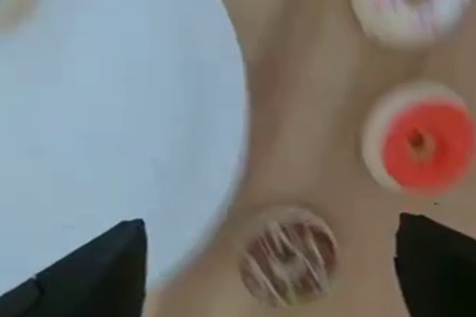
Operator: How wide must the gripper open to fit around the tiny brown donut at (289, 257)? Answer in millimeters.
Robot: 51 millimeters
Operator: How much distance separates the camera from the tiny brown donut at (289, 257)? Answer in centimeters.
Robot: 24.0 centimeters
